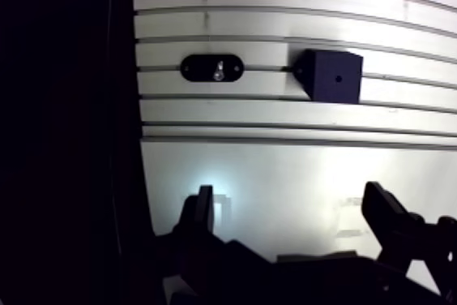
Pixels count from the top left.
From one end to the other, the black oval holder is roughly eleven centimetres.
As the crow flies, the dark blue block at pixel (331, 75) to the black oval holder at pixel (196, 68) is twenty-one centimetres.
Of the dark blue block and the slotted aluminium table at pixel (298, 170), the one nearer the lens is the dark blue block.
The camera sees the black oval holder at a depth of forty-nine centimetres.
